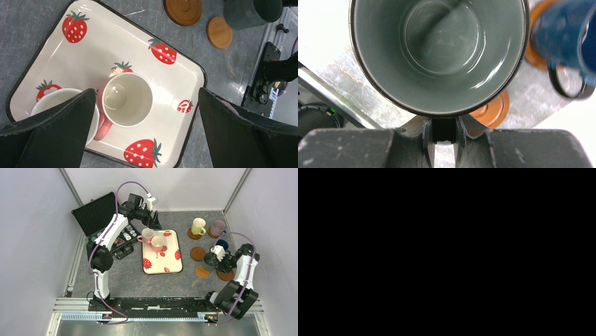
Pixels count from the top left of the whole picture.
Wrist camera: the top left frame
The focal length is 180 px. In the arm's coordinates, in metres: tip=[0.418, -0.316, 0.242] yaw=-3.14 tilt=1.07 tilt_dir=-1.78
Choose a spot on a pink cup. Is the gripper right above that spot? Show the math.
Pink cup: at (129, 99)
Where the gripper would land: (106, 94)
Error right in the image ≈ 0.041 m
Error up in the image ≈ -0.012 m
Image right, in the arm's axes = (cos(yaw), sin(yaw)) = (cos(-3.14), sin(-3.14)) = (-1.000, -0.002)
Image up, in the arm's axes = (-sin(yaw), cos(yaw)) = (0.002, -1.000)
Move = error right × image right + error up × image up = 0.041 × (-1.000, -0.002) + (-0.012) × (0.002, -1.000) = (-0.041, 0.012) m
New position = tip + move = (0.418, -0.316) + (-0.041, 0.012) = (0.377, -0.304) m
Length of the move = √((-0.041)² + 0.012²) = 0.043 m
Lined up (within 0.02 m)? 0.043 ≥ 0.02, so no
